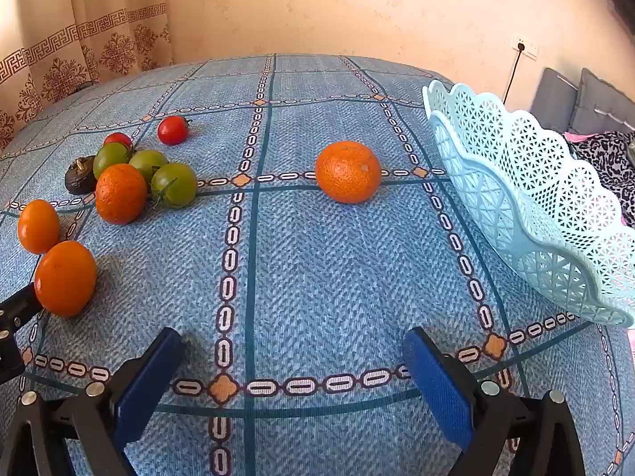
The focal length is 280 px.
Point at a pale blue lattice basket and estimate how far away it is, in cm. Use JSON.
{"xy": [521, 219], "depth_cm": 7.2}
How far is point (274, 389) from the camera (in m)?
0.099
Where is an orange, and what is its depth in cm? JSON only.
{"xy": [348, 170], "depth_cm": 14.0}
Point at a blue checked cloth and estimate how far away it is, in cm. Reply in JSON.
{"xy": [293, 426], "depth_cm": 9.1}
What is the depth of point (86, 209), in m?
0.164
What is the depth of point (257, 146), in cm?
19.7
